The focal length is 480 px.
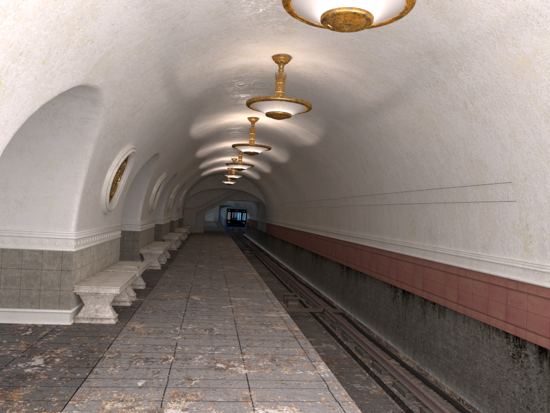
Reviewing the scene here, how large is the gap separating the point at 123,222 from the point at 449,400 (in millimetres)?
8662

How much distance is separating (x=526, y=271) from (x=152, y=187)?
9.91 m

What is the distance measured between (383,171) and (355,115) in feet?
4.71

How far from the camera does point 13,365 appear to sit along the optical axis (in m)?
4.65

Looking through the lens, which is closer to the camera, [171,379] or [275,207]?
[171,379]

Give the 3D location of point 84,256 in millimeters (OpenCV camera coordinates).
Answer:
(-2767, 722, 6921)

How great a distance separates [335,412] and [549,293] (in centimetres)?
300

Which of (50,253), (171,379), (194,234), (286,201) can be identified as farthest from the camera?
(194,234)

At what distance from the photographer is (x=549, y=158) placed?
16.7 ft

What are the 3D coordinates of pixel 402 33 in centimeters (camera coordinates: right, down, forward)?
(147, -201, 552)

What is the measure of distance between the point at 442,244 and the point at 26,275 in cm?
622

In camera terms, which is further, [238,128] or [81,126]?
[238,128]

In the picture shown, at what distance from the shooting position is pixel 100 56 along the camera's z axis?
4522 mm

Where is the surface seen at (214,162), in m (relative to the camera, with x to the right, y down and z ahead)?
(-2.82, -2.05, 22.02)

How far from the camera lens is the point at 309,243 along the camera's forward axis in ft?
59.8

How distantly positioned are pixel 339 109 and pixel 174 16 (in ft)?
15.7

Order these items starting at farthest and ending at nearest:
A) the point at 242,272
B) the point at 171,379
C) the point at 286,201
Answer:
the point at 286,201 → the point at 242,272 → the point at 171,379

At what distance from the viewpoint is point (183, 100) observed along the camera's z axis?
838 centimetres

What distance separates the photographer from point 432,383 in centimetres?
788

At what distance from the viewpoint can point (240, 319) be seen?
23.6 ft

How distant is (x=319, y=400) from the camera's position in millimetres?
4218

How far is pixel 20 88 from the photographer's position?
11.8 feet

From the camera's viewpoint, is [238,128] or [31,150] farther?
[238,128]
